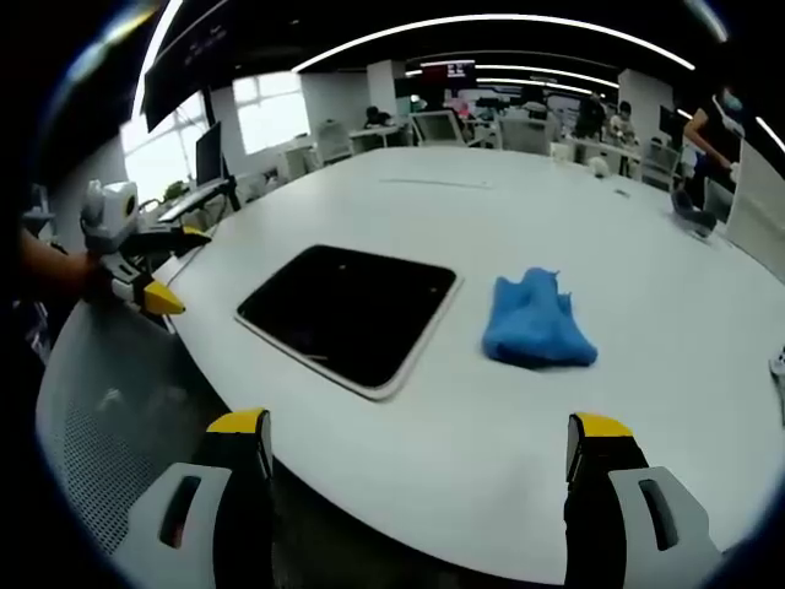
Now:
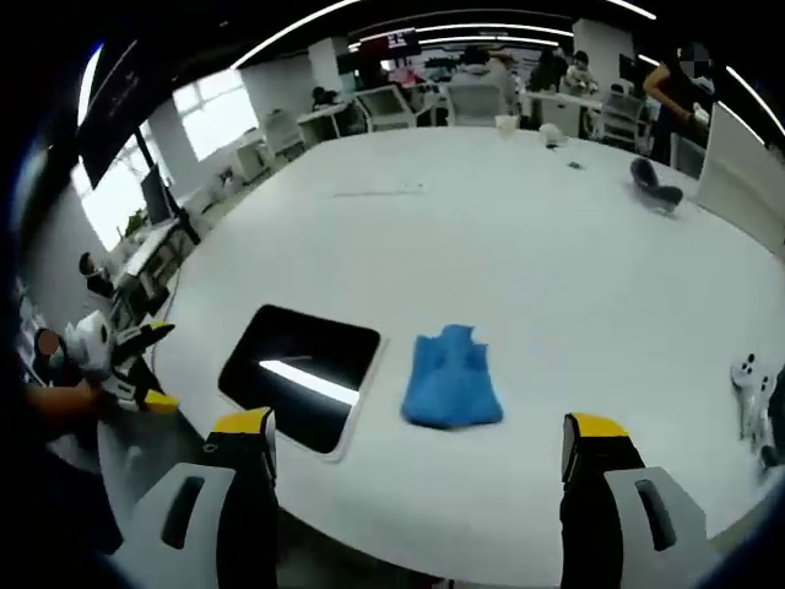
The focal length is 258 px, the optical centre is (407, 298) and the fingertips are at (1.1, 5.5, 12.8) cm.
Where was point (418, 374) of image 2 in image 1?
[501, 309]
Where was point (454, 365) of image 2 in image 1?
[543, 300]
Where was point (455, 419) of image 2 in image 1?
[550, 349]
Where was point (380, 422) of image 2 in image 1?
[451, 356]
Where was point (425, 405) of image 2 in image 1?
[513, 333]
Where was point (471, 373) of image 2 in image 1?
[560, 313]
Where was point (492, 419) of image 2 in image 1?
[587, 357]
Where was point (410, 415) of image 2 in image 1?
[494, 343]
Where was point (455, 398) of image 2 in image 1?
[550, 327]
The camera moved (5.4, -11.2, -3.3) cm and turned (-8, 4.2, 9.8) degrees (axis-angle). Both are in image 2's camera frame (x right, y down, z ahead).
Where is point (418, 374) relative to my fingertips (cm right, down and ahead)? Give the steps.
Match in image 1: (501, 309)
Lens distortion: small
With the camera's turn undone = (501, 309) rotated by (8, -4.2, -9.8) degrees = (478, 259)
Parallax in y = 259 - 374 = -115 px
Pixels from centre = 259 - 298 = -39 px
Depth = (focal length · move down - pixels from centre · move ahead) / parallax = (258 · (-11.2) - (-39) · (-3.3)) / (-115) = (-2889.6 - 128.7) / (-115) = -3018.3 / (-115) = 26.2 cm
Right of the camera ≈ 1.2 cm
Down from the camera ≈ 8.0 cm
From the fingertips = (right, down, depth) - fingertips = (1.2, 8.0, 26.2) - (1.1, 5.5, 12.8) = (0.1, 2.5, 13.4) cm
Between the fingers? no
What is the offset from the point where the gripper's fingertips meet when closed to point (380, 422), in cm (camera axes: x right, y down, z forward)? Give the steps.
Match in image 1: (451, 356)
Lens distortion: too large to triangulate
Depth ≈ 23.9 cm
Right of the camera ≈ -2.7 cm
Down from the camera ≈ 12.5 cm
From the fingertips = (right, down, depth) - fingertips = (-2.7, 12.5, 23.9) - (1.1, 5.5, 12.8) = (-3.8, 7.0, 11.1) cm
Between the fingers? no
